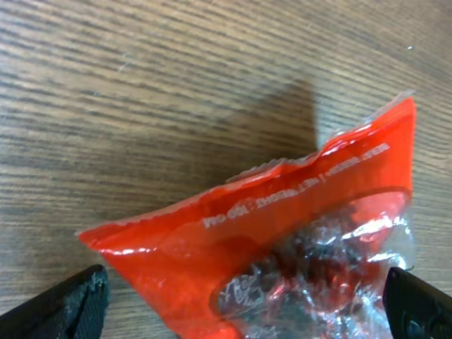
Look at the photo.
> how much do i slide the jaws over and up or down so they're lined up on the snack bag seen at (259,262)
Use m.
0.004m right; 0.009m up
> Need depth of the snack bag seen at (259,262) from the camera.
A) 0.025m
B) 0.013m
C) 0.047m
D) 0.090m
D
